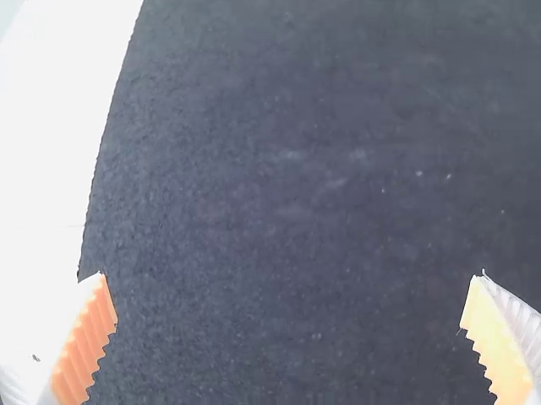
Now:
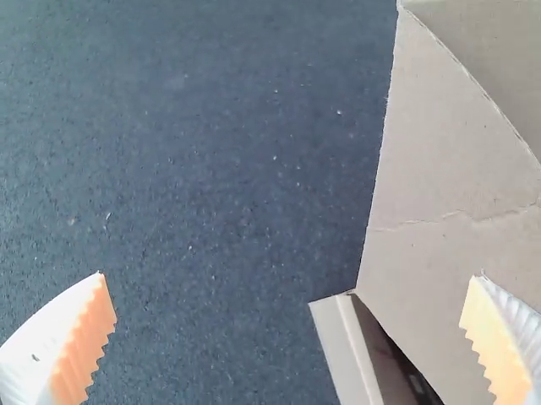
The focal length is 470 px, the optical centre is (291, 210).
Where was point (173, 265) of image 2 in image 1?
[490, 221]
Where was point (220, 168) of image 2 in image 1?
[522, 169]
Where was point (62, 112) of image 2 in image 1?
[411, 99]
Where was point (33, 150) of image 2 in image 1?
[386, 116]
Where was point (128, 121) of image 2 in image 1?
[464, 121]
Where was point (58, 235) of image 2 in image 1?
[406, 180]
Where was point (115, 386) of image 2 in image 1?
[431, 298]
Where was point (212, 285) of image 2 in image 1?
[513, 240]
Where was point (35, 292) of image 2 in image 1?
[377, 215]
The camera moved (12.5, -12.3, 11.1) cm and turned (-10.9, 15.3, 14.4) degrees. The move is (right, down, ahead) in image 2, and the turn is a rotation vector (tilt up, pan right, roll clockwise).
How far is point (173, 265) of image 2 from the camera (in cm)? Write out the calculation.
Same point in image 1: (490, 221)
Lens distortion: too large to triangulate
Depth ≈ 26.8 cm
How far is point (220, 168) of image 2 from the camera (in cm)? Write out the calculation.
Same point in image 1: (522, 169)
Lens distortion: too large to triangulate
Depth ≈ 28.5 cm
